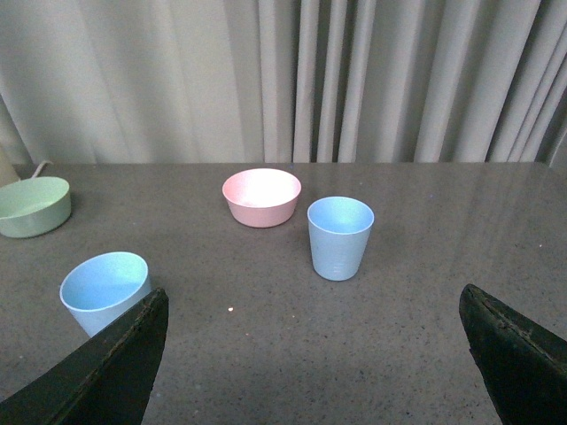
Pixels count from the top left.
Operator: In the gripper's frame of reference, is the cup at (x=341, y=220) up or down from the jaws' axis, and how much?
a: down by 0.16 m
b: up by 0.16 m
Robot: a
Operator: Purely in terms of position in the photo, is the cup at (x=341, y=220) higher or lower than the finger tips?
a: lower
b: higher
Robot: b
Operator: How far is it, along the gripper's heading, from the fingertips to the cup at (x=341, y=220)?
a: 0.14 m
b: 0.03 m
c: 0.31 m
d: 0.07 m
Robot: c
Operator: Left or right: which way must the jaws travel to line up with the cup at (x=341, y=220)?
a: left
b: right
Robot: b
